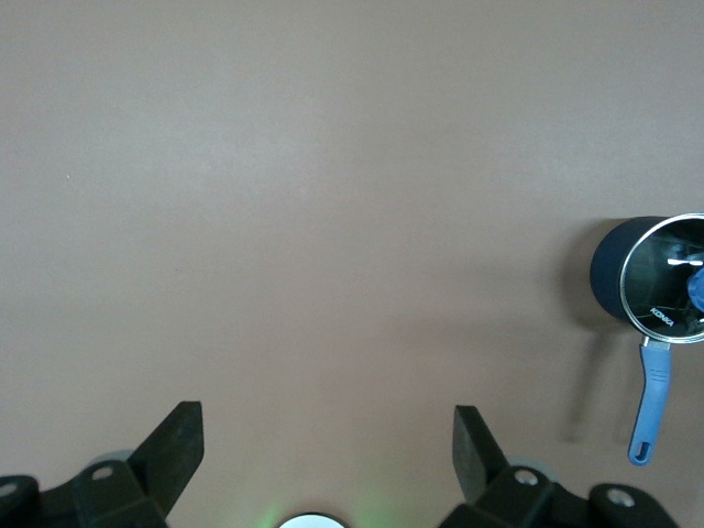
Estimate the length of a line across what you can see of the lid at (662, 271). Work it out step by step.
True span ≈ 16.1 cm
Edge pixels: (662, 222), (662, 339)
Span in the image = 339 - 222 = 117 px
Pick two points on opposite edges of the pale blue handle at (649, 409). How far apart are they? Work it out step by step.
True span ≈ 17.1 cm
Edge pixels: (643, 465), (657, 341)
Span in the image = √((657 - 643)² + (465 - 341)²) = 125 px
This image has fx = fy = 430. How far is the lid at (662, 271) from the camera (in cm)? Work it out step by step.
Depth = focal length × true span / span in the image = 430 × 16.1 / 117 = 59.2 cm
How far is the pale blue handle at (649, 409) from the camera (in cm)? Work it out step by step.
Depth = focal length × true span / span in the image = 430 × 17.1 / 125 = 58.8 cm
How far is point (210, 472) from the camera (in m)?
0.687
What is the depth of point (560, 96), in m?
0.595
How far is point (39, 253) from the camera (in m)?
0.636
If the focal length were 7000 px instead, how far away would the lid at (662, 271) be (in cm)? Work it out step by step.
Depth = focal length × true span / span in the image = 7000 × 16.1 / 117 = 963.2 cm
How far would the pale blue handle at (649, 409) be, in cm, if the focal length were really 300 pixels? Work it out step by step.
Depth = focal length × true span / span in the image = 300 × 17.1 / 125 = 41.0 cm
